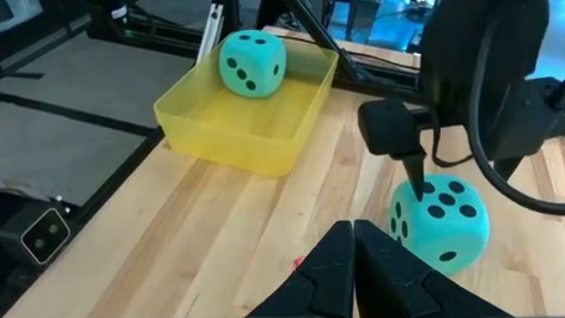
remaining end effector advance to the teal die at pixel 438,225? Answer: 23.2cm.
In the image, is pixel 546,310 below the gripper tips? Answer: Yes.
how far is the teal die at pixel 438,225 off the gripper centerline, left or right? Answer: 9.8cm to the right.
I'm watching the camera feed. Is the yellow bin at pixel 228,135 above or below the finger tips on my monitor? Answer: Above.
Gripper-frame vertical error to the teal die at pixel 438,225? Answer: 11.6cm down.
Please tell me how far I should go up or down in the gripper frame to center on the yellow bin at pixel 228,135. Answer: 6.2cm down.
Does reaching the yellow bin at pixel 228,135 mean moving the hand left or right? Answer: Left.
